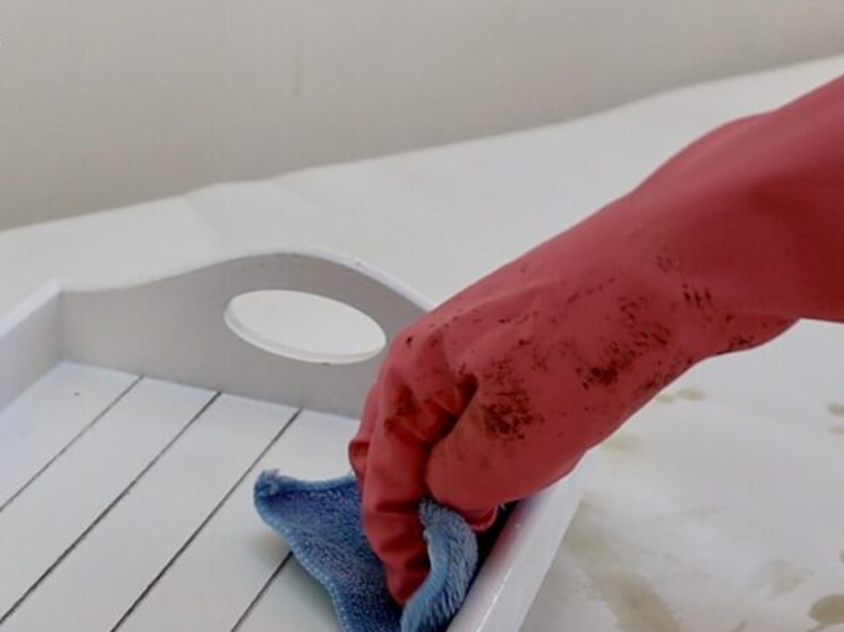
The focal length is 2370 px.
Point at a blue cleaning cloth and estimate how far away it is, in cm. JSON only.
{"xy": [361, 571], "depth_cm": 86.6}
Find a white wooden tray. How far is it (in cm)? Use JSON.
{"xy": [21, 599], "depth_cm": 87.2}
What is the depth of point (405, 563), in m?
0.829
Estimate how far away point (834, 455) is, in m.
0.994
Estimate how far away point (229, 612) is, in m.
0.870
